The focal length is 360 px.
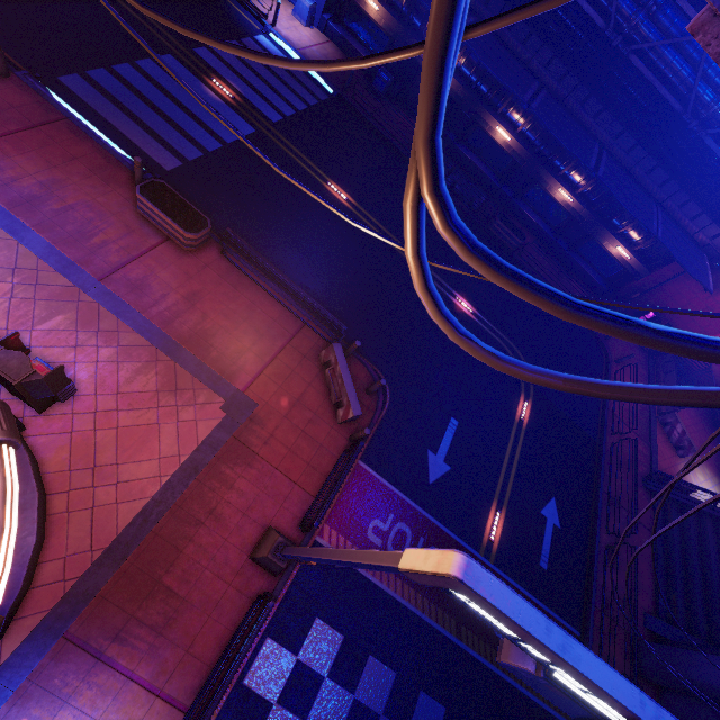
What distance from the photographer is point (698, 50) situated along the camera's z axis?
602 inches

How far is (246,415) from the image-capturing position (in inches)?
409

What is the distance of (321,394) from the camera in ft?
38.8

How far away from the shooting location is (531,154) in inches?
817

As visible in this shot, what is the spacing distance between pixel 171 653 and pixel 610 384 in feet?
32.1

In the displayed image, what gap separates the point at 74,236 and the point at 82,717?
1116 cm

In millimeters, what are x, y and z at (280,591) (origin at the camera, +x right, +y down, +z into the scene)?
(-1997, 5820, 9062)

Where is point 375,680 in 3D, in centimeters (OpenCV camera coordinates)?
(40, 836, 941)

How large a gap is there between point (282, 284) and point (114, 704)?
11.5m

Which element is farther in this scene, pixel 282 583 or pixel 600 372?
pixel 600 372

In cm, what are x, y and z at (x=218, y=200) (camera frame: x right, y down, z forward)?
(-521, -588, 1330)

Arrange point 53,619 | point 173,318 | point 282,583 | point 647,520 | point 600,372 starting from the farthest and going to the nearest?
1. point 600,372
2. point 647,520
3. point 173,318
4. point 282,583
5. point 53,619

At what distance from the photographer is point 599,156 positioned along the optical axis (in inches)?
752

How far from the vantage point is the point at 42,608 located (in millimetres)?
7090

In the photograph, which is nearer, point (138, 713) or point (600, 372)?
point (138, 713)

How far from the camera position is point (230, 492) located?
9.43m

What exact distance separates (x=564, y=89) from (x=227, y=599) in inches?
1009

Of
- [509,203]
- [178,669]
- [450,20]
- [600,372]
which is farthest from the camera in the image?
[509,203]

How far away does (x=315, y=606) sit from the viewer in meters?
9.45

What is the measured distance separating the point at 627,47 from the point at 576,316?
66.2 feet

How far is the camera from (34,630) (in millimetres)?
6914

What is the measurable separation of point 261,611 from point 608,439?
59.4 ft

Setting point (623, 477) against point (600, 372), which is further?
point (600, 372)
